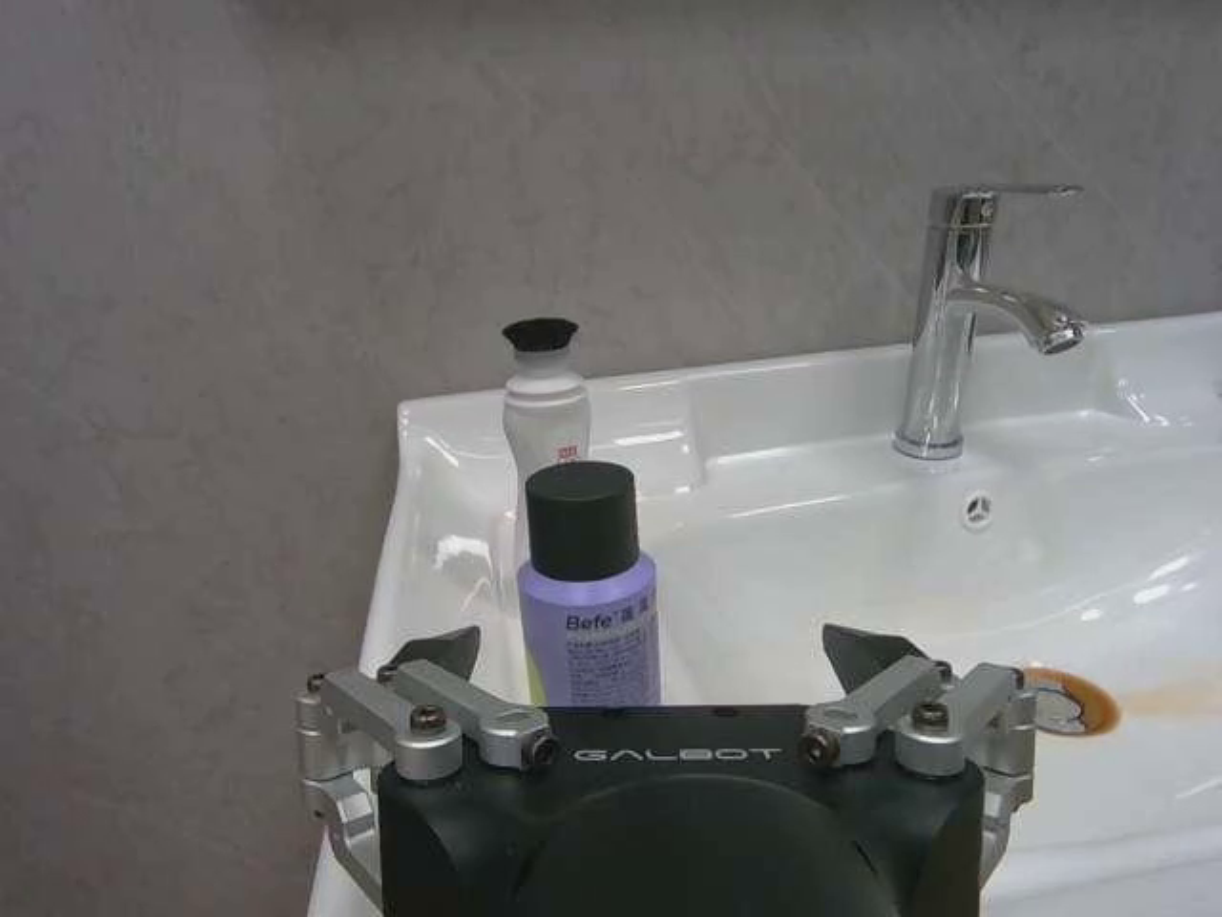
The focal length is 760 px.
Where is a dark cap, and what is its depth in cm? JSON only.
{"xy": [579, 501], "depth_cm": 21.9}
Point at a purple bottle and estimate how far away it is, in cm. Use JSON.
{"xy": [587, 583], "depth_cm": 22.4}
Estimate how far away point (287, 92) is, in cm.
47.4
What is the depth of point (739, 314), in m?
0.59
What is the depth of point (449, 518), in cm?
46.6
